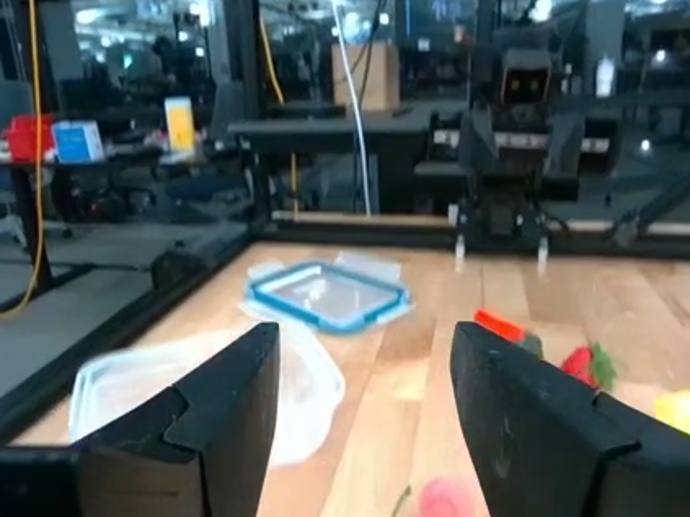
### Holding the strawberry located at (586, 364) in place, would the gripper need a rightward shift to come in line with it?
Yes.

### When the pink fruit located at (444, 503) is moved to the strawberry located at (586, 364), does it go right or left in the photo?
Right.

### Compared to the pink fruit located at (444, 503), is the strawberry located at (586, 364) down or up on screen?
Up.

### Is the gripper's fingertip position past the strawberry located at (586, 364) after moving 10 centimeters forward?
No.

